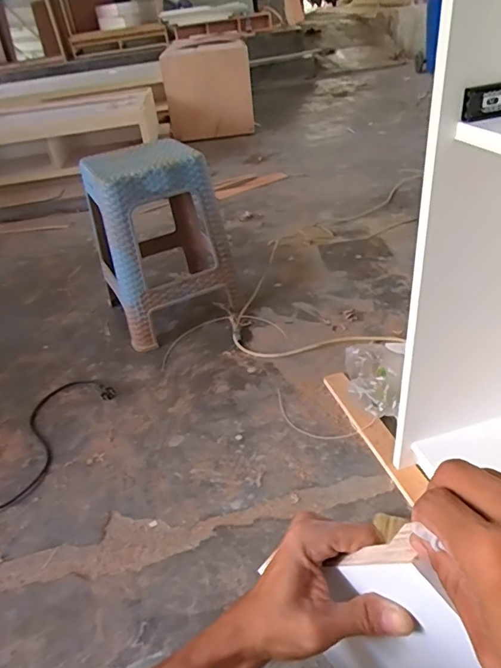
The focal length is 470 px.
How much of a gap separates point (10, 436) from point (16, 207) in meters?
1.625

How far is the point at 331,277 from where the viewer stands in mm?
1551

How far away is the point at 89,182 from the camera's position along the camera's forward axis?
1170 mm

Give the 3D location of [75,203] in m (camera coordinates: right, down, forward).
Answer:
(-0.841, -0.626, 2.262)

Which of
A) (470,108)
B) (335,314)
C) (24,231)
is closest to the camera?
(470,108)

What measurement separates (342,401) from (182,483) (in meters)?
0.392

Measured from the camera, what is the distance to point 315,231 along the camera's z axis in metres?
1.749

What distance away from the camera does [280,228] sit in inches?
74.98

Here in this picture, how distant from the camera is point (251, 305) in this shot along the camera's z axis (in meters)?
1.446

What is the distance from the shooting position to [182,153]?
1.148 meters

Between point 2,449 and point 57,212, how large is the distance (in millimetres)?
1597

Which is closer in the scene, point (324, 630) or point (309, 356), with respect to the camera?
point (324, 630)

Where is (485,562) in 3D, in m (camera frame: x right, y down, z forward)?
(0.089, 0.087, 0.179)

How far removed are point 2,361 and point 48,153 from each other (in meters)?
1.621

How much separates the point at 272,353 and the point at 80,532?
0.618 meters

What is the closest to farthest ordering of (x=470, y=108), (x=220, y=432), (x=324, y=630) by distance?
(x=324, y=630) < (x=470, y=108) < (x=220, y=432)

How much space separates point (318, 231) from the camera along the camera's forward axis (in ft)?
5.745

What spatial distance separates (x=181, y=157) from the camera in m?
1.149

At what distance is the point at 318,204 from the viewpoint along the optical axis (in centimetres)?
201.0

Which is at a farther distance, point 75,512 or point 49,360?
point 49,360

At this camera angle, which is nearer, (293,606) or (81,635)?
(293,606)

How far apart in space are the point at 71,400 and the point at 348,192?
146.6cm

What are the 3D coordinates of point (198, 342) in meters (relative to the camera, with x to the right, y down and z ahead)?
(-0.144, 0.023, 1.317)
